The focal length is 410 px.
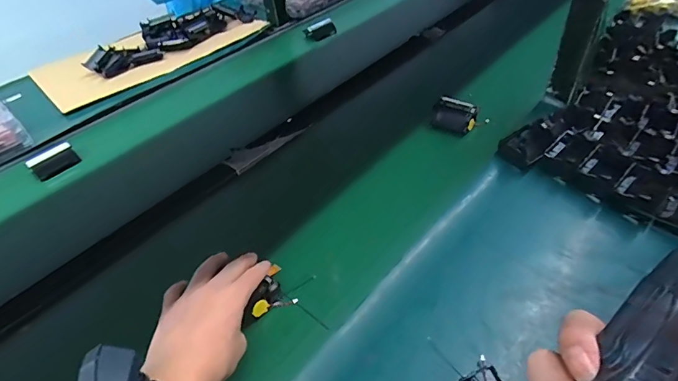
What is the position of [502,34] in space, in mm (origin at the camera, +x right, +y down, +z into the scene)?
(333, -318, 840)

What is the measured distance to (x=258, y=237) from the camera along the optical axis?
2.489ft

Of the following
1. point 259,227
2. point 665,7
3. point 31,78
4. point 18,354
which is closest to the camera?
point 18,354

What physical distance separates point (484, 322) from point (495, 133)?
0.348 m

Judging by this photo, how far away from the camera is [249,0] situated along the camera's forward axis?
3.926ft

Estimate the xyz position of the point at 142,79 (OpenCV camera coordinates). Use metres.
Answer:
(-0.433, -0.246, 0.909)

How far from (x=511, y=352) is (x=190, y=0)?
139.7 centimetres

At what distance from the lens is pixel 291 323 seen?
458 millimetres

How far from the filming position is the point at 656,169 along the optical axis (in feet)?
1.713

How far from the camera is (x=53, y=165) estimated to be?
2.249 feet

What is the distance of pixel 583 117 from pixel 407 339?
45.5cm

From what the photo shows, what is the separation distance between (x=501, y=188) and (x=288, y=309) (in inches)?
12.80

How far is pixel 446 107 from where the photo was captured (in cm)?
69.5

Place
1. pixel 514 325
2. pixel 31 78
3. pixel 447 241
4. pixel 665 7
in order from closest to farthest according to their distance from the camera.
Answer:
pixel 514 325
pixel 447 241
pixel 665 7
pixel 31 78

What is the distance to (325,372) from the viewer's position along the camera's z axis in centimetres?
40.9

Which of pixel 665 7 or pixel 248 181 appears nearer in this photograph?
pixel 248 181

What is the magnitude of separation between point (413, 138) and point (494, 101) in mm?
431

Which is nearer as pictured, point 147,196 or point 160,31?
point 147,196

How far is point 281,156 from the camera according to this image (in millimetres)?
740

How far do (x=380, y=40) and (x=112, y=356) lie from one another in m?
1.732

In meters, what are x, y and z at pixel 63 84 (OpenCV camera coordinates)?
(-0.599, -0.231, 0.897)

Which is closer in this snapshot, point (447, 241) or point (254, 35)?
point (447, 241)

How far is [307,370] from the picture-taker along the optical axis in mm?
411
